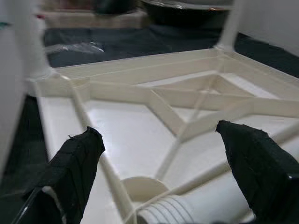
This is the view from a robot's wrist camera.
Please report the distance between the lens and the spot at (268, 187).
65mm

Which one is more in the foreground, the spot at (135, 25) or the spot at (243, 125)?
the spot at (243, 125)

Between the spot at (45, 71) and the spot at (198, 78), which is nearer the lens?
the spot at (45, 71)

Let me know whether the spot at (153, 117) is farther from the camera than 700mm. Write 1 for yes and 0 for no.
0

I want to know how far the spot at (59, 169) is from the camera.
63mm

